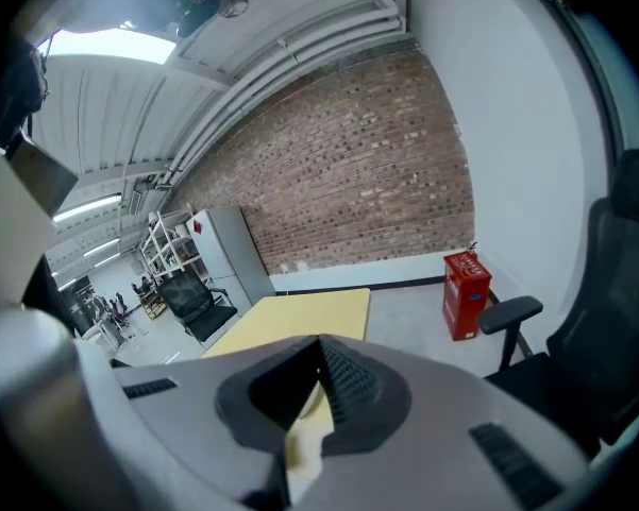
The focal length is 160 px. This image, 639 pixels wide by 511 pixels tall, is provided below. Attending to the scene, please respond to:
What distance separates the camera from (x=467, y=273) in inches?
28.14

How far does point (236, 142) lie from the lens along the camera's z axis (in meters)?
1.628

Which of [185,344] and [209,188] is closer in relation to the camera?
[185,344]

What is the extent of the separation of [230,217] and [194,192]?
4.160ft

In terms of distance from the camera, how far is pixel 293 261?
203.7 cm

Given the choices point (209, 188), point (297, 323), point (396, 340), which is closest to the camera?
point (297, 323)

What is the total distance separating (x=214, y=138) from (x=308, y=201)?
1.551 metres

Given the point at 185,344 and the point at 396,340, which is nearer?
the point at 396,340

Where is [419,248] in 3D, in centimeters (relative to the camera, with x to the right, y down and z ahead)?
(99.0, -7.3, 144.3)

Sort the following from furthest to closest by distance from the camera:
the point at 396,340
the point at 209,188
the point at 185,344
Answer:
the point at 209,188 > the point at 185,344 > the point at 396,340

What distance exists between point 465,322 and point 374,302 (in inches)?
34.49

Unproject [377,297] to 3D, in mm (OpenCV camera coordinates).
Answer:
(615, 449, 1610)

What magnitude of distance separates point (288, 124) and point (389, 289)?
6.771 ft

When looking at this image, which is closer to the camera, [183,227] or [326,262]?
[326,262]

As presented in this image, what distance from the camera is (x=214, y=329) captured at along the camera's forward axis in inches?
47.32

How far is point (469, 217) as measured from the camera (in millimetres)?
1147

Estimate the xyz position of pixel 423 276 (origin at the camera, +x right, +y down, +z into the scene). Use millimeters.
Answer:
(1104, 227, 1525)

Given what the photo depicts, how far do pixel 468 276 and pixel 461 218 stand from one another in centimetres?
84.0

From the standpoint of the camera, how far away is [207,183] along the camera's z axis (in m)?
2.031

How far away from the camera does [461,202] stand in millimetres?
1130

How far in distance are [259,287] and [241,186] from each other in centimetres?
133.9

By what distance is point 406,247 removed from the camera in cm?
148.4

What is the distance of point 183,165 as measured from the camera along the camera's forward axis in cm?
175.7
